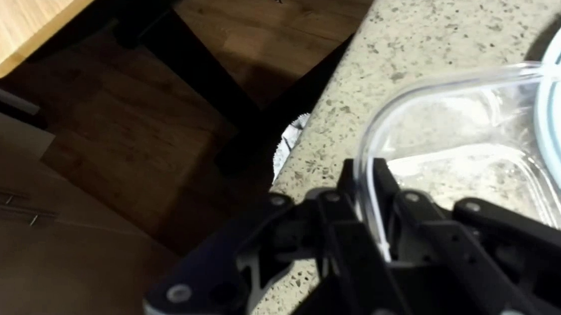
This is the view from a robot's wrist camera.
What distance separates pixel [441, 63] from the camera (centimetres)? No need to be exact. Just the number. 24
Depth reading at the counter at [415, 26] (centimetres)? No need to be exact. Just the number. 26
Is pixel [534, 163] at less than 9.8 cm from the camera? Reply YES or NO. NO.
How far off is pixel [433, 148] from whoever took this picture (centimetres)? No need to be exact. Just the number. 21
